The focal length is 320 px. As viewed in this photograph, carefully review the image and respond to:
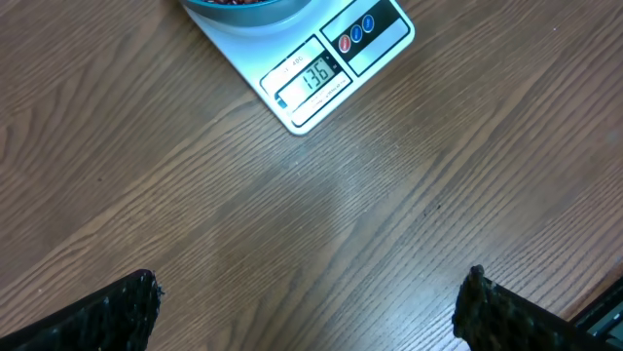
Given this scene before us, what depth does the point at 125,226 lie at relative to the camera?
0.301 m

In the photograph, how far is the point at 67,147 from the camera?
0.992 ft

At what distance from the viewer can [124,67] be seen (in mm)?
305

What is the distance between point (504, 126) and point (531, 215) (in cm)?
9.1

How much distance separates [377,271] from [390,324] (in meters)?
0.052

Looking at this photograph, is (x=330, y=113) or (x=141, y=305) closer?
(x=141, y=305)

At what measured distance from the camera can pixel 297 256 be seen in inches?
11.91

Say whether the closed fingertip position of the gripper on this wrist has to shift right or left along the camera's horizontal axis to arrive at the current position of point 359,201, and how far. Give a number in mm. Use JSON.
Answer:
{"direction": "right", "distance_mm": 46}

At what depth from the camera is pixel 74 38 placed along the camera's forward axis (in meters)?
0.305

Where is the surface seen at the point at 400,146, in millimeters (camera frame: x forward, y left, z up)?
(306, -85, 29)

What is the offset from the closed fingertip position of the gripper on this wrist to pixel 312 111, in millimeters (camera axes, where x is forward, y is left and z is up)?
(195, -1, 93)

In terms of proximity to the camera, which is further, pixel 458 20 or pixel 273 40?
pixel 458 20

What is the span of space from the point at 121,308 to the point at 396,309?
0.276 metres

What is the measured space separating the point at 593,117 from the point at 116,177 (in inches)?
18.53

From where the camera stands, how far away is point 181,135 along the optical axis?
11.96 inches

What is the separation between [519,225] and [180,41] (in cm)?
37.6

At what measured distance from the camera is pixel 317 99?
0.951 feet

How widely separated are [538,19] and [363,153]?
0.221 m

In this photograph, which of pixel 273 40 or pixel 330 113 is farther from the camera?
pixel 330 113

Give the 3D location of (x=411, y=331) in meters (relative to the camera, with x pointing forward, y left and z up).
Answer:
(0.303, -0.095, -0.149)

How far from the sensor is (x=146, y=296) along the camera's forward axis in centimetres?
9.0

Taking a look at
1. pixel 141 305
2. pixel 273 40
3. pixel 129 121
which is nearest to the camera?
pixel 141 305

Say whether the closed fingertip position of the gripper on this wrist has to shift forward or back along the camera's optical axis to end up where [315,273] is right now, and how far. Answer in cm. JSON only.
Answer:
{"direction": "forward", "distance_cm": 20.7}

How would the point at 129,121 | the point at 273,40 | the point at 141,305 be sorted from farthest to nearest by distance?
the point at 129,121 > the point at 273,40 > the point at 141,305

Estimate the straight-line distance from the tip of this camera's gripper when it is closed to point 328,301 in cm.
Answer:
22.5

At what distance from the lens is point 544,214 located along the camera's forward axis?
12.08 inches

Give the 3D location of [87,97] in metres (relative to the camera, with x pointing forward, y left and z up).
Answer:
(0.304, 0.219, 0.077)
